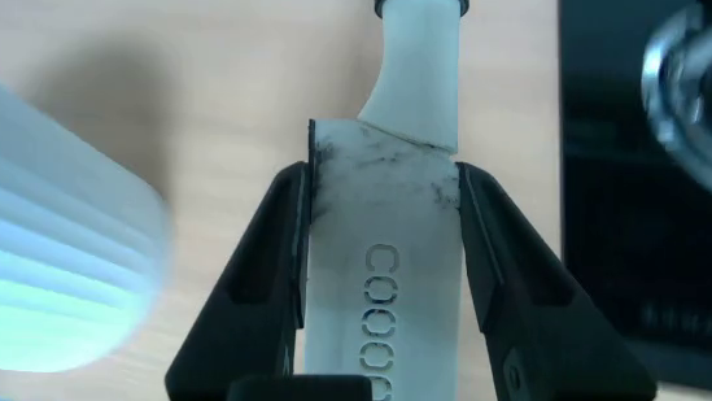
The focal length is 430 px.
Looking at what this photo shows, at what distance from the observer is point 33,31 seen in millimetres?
452

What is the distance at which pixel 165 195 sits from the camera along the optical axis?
14.31 inches

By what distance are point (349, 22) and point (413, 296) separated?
358 mm

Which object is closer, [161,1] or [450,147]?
[450,147]

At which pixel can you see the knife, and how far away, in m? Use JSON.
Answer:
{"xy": [385, 278], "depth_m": 0.129}

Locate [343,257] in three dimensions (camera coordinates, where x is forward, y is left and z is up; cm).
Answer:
(13.0, 0.4, -1.7)

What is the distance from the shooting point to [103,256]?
277mm

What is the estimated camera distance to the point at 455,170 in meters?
0.137

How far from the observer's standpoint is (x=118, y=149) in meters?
0.385

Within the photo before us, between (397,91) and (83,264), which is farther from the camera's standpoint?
(83,264)

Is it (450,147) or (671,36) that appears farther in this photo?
(671,36)

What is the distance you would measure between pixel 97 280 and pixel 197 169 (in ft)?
0.416

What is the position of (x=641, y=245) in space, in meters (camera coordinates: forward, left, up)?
(0.314, -0.210, -0.033)

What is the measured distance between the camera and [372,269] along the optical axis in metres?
0.130

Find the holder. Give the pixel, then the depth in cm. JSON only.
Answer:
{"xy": [29, 214], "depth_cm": 22.1}

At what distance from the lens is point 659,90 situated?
13.92 inches

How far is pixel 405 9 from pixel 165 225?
284 mm

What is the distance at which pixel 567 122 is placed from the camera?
35.5 cm

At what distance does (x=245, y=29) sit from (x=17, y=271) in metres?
0.304
